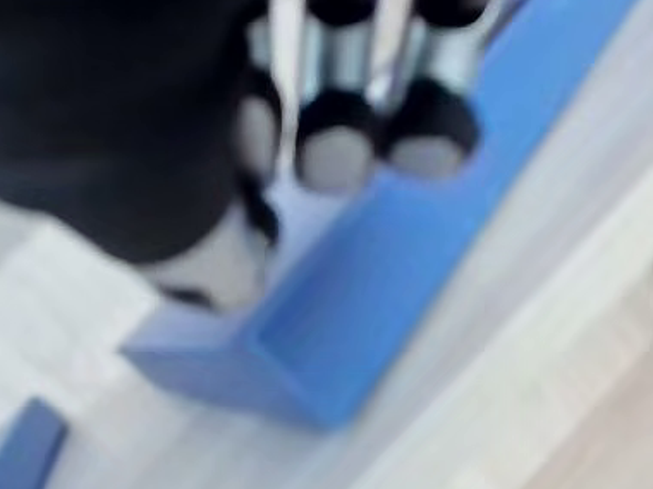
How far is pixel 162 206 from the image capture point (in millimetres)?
68

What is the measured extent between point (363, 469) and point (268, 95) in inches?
3.16

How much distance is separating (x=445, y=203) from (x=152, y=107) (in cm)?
11.0

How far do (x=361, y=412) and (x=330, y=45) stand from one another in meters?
0.086

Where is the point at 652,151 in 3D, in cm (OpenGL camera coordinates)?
(7.2, 2.1, -12.7)

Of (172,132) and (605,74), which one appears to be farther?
(605,74)

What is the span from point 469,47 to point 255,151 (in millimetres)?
50

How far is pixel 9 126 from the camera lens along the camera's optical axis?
0.161ft

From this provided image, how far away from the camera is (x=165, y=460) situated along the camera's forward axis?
204 mm

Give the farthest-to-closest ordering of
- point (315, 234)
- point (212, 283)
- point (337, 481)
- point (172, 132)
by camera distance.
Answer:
point (315, 234), point (337, 481), point (212, 283), point (172, 132)

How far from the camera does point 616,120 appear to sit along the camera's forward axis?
0.497 ft

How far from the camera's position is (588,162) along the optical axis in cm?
14.5

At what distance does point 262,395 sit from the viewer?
0.147 meters

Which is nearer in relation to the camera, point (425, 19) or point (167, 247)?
point (167, 247)

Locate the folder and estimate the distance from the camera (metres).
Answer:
(509, 146), 0.169 metres

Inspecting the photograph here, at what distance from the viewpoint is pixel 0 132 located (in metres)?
0.050

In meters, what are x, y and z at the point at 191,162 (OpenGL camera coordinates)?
(-0.017, 0.011, -0.065)

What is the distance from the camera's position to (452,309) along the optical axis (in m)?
0.135
